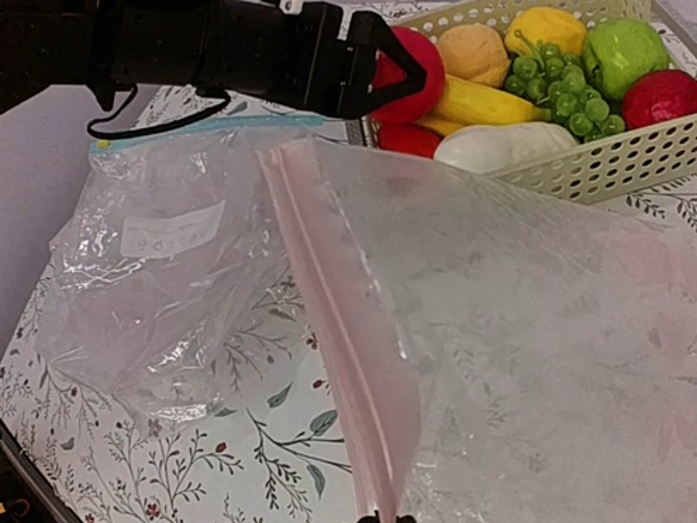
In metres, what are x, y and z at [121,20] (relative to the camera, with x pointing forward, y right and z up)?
(0.197, -0.111, 0.117)

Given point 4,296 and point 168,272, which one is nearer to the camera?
point 168,272

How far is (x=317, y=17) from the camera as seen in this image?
0.251 metres

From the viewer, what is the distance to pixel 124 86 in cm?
23.3

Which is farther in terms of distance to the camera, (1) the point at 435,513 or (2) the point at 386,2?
(2) the point at 386,2

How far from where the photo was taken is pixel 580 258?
0.320 m

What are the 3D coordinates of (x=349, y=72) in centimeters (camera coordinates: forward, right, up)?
(26.4, 0.0, 10.9)

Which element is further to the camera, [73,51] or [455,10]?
[455,10]

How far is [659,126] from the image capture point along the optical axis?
25.9cm

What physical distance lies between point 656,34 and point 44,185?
77.7cm

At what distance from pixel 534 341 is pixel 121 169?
1.364 feet

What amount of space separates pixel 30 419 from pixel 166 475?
0.255 m

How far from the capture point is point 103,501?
38.5 centimetres

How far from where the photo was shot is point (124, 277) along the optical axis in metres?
0.410

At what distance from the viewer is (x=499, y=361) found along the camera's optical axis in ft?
1.028

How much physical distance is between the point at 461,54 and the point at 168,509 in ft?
1.505

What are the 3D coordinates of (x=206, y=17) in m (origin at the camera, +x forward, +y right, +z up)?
(0.228, -0.077, 0.131)

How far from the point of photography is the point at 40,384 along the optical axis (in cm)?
49.8

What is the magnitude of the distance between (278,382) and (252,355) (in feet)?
0.119

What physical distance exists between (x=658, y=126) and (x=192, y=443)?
43.2cm

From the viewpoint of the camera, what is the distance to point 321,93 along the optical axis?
0.268 meters

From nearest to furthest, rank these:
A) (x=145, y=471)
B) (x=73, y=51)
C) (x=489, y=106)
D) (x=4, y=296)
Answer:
1. (x=73, y=51)
2. (x=489, y=106)
3. (x=145, y=471)
4. (x=4, y=296)

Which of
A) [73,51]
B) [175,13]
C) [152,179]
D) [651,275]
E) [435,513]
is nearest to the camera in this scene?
[73,51]
